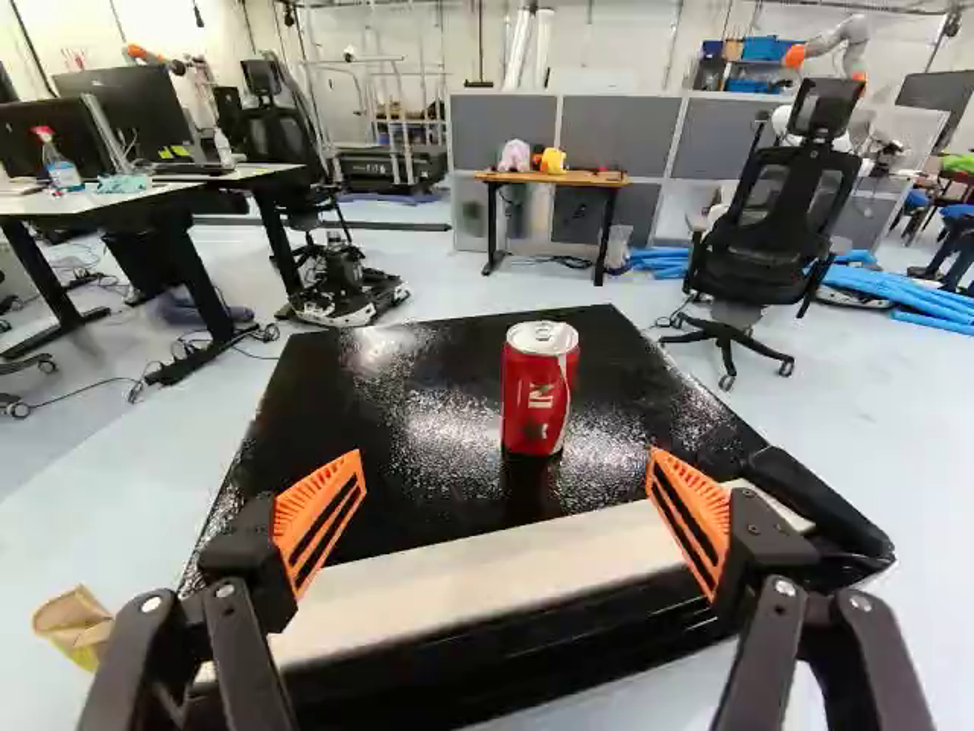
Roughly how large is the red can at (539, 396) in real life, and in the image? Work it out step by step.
Actual span ≈ 11.1 cm
Opposite edges: (538, 454), (541, 322)
Span in the image = sqrt((541 - 538)^2 + (454 - 322)^2) = 132 px
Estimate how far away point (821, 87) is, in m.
1.162
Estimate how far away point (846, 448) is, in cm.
143.2
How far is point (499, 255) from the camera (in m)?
3.181
